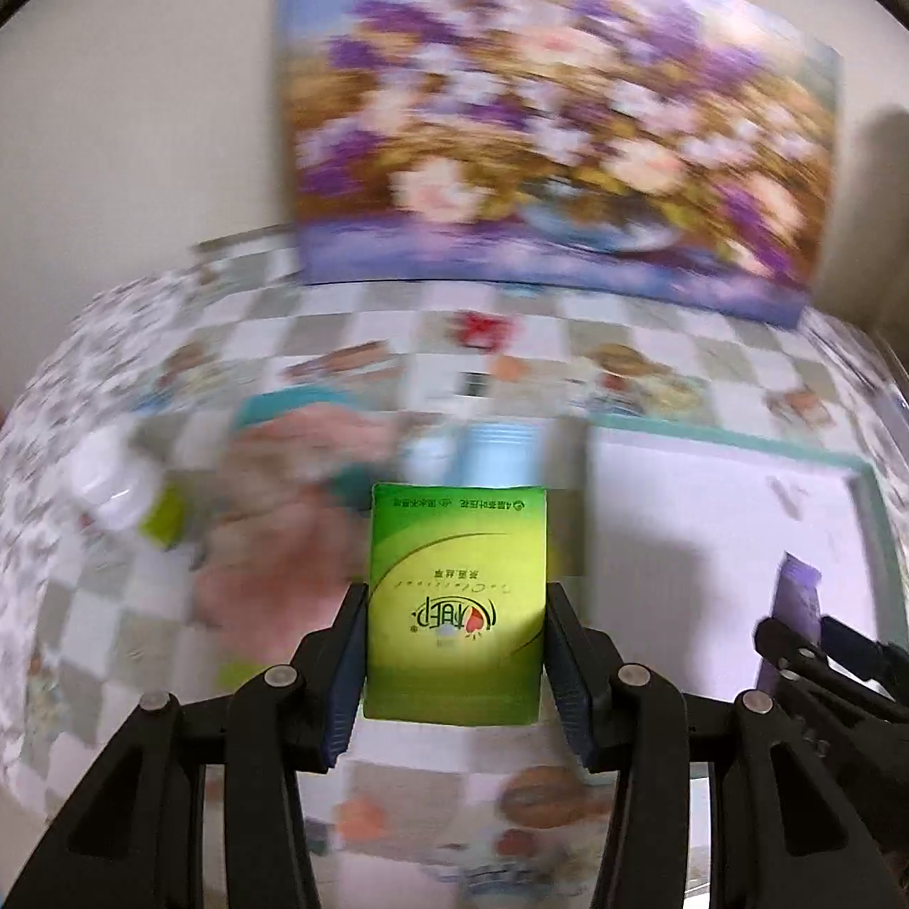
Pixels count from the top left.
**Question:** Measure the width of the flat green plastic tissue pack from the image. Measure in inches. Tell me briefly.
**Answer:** I'd put it at 1.8 inches.

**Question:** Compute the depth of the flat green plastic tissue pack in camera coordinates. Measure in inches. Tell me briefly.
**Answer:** Depth: 4.1 inches.

